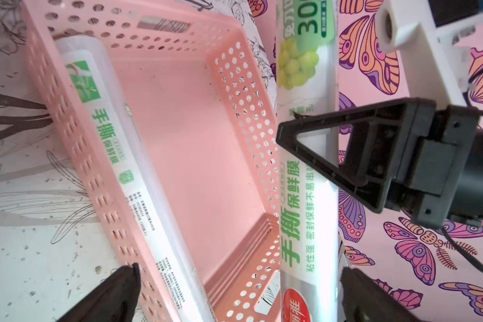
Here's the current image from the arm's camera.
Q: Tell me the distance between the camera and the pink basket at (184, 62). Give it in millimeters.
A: roughly 323mm
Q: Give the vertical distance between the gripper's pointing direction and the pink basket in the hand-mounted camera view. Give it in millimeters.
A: up: 60mm
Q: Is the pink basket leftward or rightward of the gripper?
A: left
